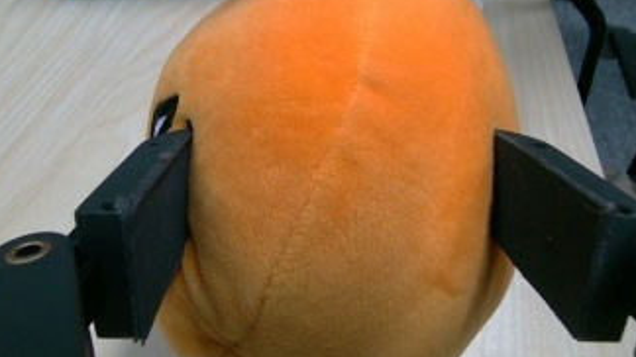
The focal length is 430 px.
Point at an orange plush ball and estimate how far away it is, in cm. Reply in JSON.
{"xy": [338, 83], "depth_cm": 7.8}
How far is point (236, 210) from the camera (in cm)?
7.8
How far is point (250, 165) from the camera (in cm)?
7.8
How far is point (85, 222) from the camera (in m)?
0.062
